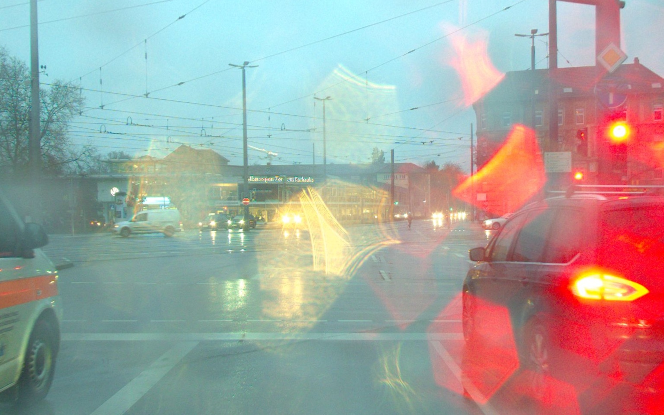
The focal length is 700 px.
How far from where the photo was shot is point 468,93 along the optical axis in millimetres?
13675

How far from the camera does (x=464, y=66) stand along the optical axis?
44.9ft

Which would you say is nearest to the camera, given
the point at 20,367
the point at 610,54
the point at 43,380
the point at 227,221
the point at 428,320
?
the point at 20,367

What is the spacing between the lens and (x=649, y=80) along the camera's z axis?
1295 cm

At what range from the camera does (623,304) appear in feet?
16.7

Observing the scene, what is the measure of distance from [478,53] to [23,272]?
10373 mm

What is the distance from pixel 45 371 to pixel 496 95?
10.4 meters

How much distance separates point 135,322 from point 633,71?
9.71 meters

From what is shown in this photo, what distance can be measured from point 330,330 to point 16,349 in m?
5.25

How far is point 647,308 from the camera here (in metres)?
5.04

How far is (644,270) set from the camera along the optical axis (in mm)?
5130

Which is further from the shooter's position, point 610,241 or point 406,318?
point 406,318

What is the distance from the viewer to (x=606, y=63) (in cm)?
1314

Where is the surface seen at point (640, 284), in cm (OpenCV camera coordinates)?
(221, 53, 509)

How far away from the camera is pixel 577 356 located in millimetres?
5114

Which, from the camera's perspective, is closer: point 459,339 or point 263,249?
point 459,339

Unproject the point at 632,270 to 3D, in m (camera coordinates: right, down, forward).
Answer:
(2.19, 0.44, 5.16)

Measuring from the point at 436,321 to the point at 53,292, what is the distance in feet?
20.5

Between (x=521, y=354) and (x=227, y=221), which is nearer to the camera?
(x=521, y=354)

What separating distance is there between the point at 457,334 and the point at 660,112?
643cm

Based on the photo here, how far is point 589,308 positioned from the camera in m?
5.08

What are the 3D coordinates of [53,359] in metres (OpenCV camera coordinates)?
(-2.00, 1.04, 4.96)

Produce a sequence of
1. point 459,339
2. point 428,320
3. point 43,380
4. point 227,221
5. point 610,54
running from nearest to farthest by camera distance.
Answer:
point 43,380, point 459,339, point 428,320, point 610,54, point 227,221
